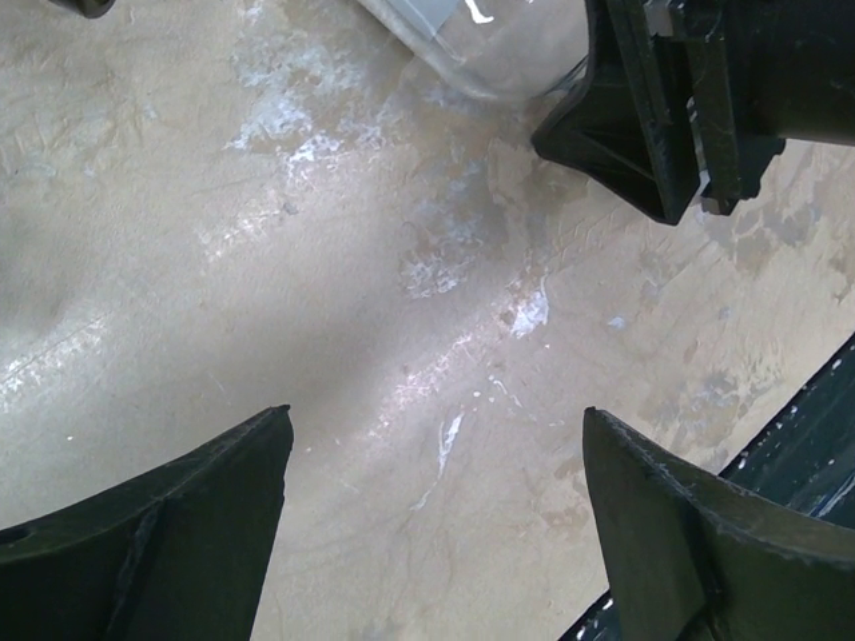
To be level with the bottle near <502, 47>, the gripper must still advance 17.9 cm.
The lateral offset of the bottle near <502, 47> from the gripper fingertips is 2.4 cm right.
